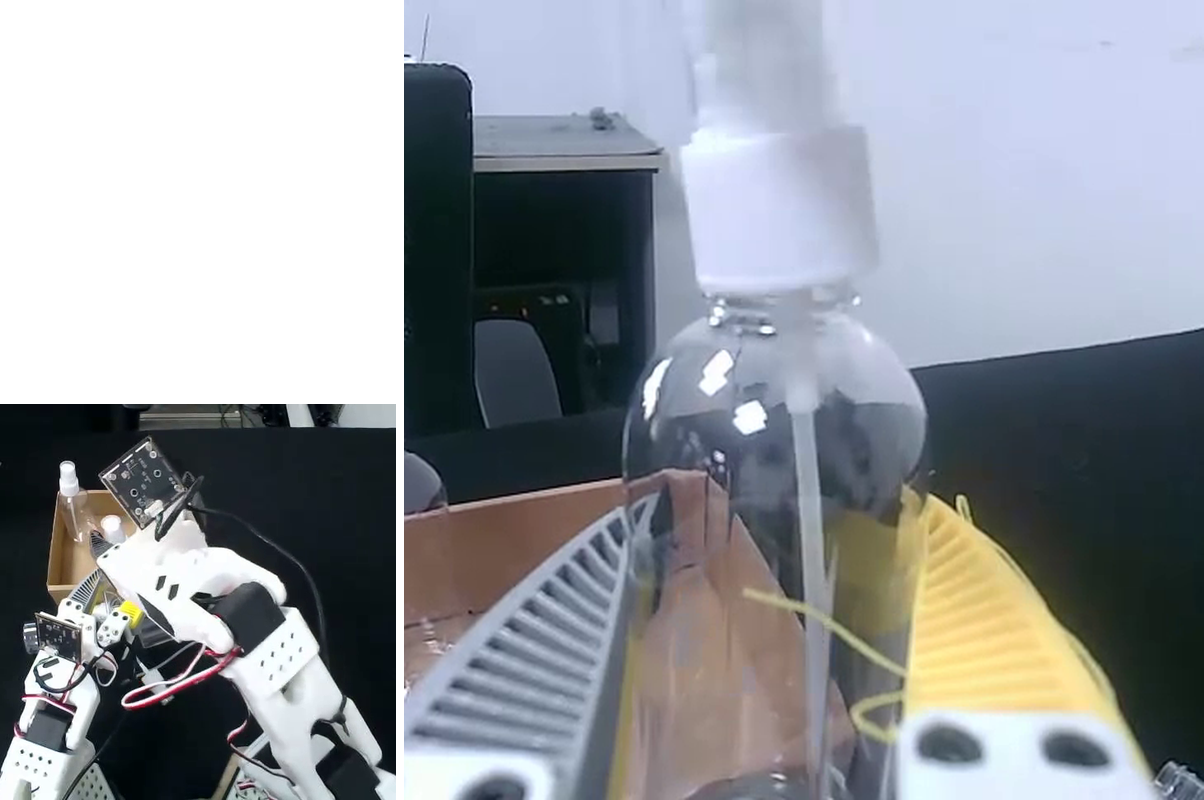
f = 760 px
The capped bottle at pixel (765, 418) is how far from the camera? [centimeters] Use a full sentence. The distance between the lens and the capped bottle at pixel (765, 418) is 9.3 cm.
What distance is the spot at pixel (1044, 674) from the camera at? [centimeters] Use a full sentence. Along the camera's viewing axis, the spot at pixel (1044, 674) is 8.7 cm out.
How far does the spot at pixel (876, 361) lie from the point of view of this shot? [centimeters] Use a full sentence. The estimated depth of the spot at pixel (876, 361) from the camera is 9.9 cm.
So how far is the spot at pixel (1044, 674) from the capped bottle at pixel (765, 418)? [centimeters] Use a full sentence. The estimated distance from the capped bottle at pixel (765, 418) to the spot at pixel (1044, 674) is 4.3 cm.
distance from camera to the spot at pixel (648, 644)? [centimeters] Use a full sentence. The spot at pixel (648, 644) has a depth from the camera of 10.2 cm.
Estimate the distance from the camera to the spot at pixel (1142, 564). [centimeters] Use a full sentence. The depth of the spot at pixel (1142, 564) is 40.9 cm.
